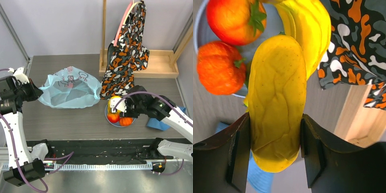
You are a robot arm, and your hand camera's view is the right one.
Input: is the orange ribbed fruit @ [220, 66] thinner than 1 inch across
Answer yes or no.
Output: no
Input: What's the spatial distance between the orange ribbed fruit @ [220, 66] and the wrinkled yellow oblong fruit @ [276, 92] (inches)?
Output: 4.7
